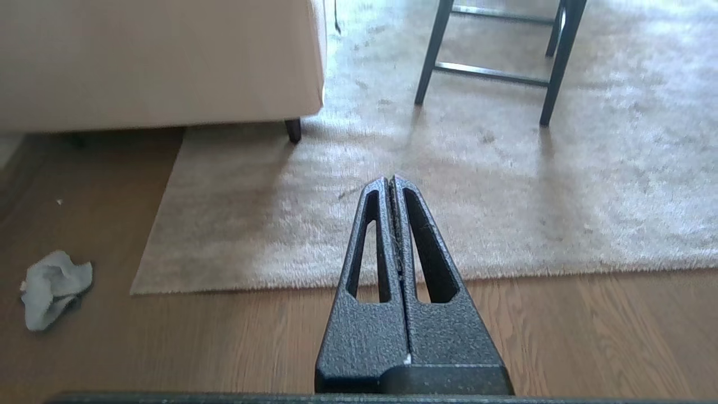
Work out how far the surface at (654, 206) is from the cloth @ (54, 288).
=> Around 1.388 meters.
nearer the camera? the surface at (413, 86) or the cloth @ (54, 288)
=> The cloth @ (54, 288).
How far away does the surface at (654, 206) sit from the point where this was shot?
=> Around 0.876 meters.
